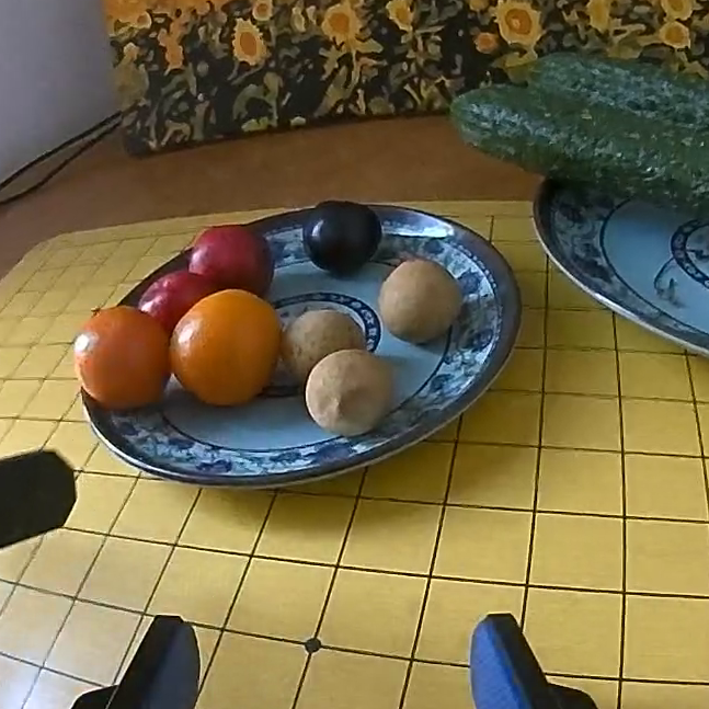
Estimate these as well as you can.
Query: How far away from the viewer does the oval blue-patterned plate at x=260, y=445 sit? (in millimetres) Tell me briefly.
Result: Close to 195 mm.
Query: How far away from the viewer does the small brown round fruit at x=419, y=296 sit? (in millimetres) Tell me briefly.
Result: Close to 198 mm.
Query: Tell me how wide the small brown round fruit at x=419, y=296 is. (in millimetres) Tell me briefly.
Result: Around 25 mm across.
